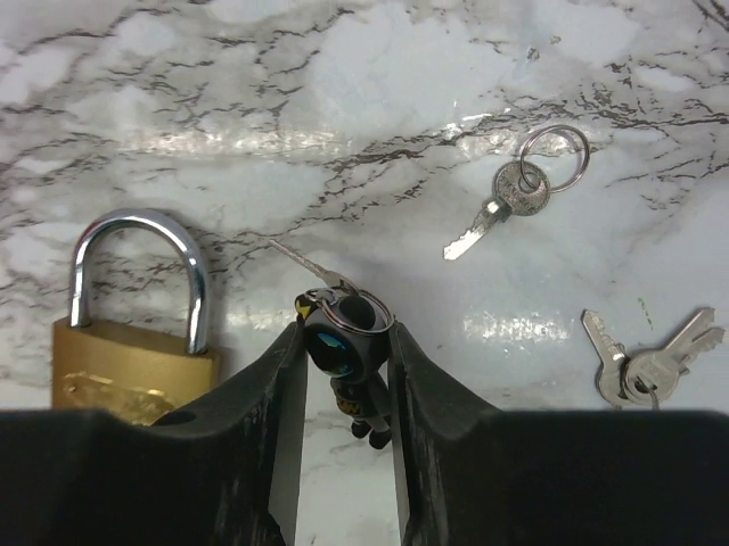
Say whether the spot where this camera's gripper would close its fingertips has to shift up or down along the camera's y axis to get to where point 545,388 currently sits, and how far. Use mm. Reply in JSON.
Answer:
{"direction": "down", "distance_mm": 24}

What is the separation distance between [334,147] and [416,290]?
6.0cm

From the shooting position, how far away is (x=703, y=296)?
0.158 meters

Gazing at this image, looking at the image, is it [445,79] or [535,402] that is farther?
[535,402]

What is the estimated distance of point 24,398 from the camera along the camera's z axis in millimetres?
197

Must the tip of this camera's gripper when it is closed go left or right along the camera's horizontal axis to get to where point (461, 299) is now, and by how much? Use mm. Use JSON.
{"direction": "right", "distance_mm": 41}

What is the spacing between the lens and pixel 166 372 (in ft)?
0.551

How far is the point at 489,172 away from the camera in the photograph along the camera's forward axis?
156 mm

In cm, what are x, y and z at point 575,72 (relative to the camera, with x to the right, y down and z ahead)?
(6.9, -6.7, 14.6)

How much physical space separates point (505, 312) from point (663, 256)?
5.8 centimetres

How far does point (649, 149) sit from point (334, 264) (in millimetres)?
116

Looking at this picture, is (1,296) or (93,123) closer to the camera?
(93,123)

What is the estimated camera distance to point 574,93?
148 mm

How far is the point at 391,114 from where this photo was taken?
6.10 inches

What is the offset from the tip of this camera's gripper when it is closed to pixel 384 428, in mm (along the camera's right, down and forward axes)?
(12, 34, 6)

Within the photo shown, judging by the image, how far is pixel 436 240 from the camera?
0.163m

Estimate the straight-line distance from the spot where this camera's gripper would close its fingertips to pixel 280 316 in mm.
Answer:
39

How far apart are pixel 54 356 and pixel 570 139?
0.685 ft

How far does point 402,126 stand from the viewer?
0.510 feet

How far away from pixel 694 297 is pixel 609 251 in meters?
0.035

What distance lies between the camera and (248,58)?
0.155 metres

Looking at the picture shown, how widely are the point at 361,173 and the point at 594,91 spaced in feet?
0.270

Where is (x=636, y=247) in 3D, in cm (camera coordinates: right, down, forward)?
(9.5, -1.0, 15.6)

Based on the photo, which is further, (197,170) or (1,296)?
(1,296)

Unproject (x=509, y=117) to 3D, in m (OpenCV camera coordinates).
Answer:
(0.048, -0.054, 0.151)
